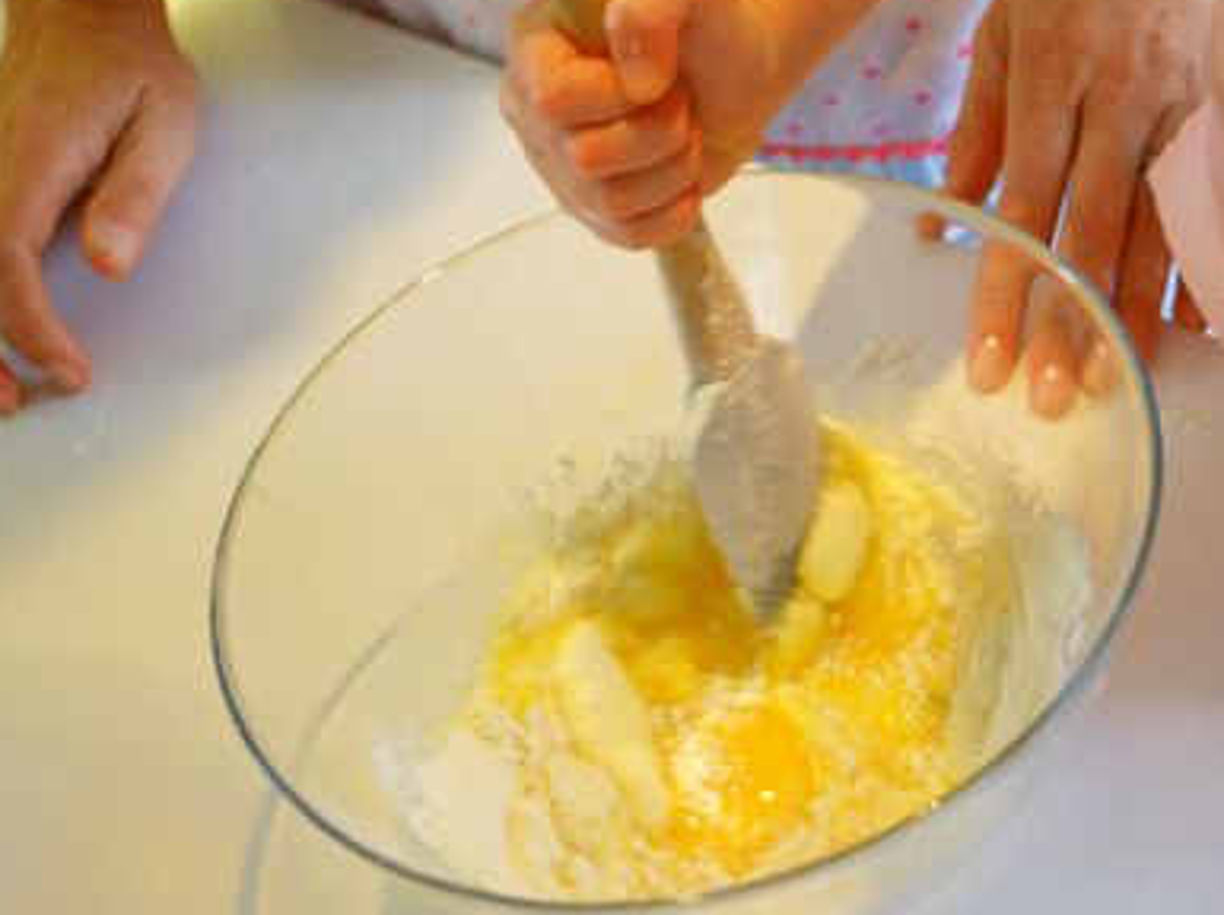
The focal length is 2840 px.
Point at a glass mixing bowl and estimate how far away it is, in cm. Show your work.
Location: (577, 395)
Edge pixels: (214, 630), (1142, 376)
Span in the image = sqrt((1142 - 214)^2 + (630 - 376)^2) = 962 px
Real span ≈ 24.1 cm
Depth = focal length * real span / span in the image = 2840 * 24.1 / 962 = 71.1 cm
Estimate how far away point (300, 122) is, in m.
0.860
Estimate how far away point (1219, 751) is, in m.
0.651
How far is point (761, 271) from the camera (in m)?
0.734
